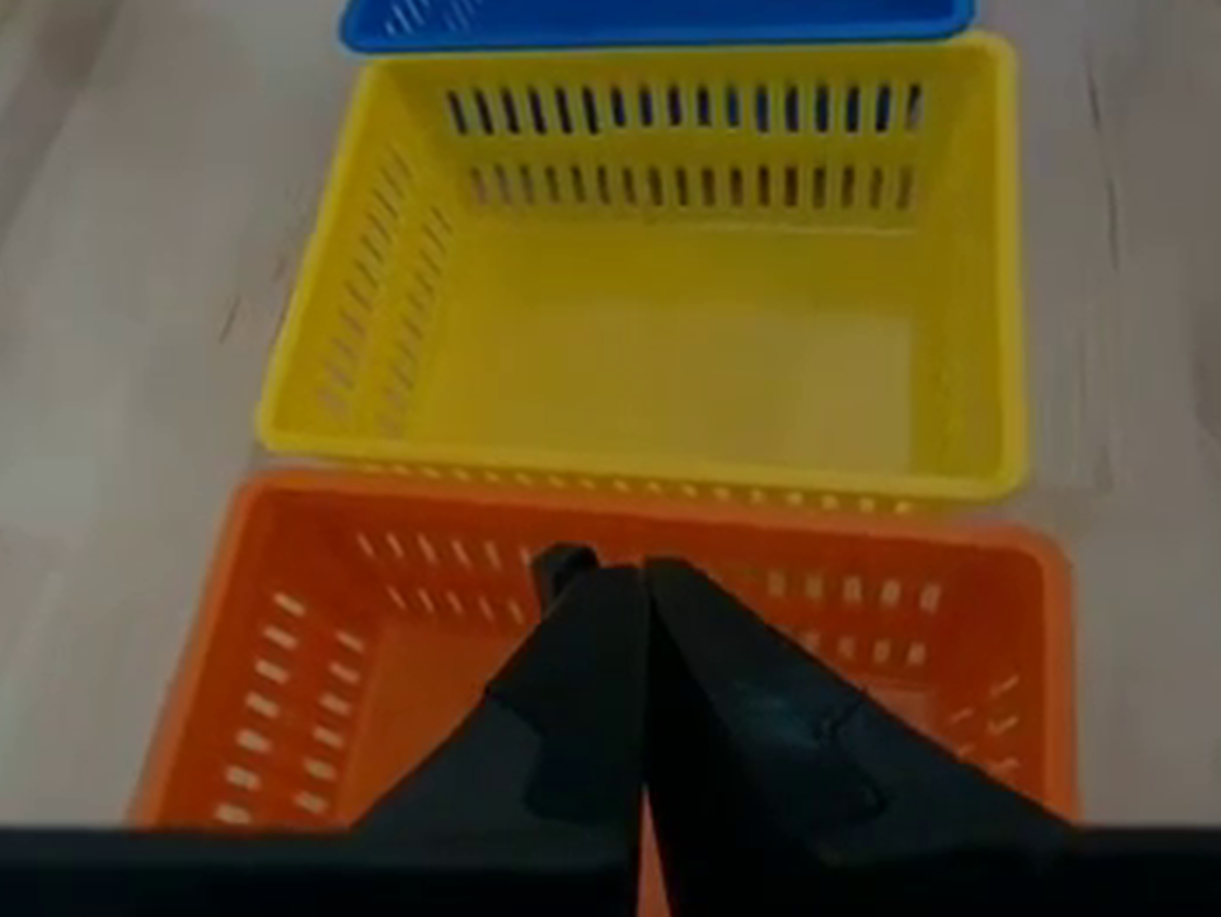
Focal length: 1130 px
Would the part of the orange basket seen at x=368, y=611 survive a crop that discards the left half of the image?
no

Would the orange basket seen at x=368, y=611 appear on the right or left if this photo were shown unmirrored?
left

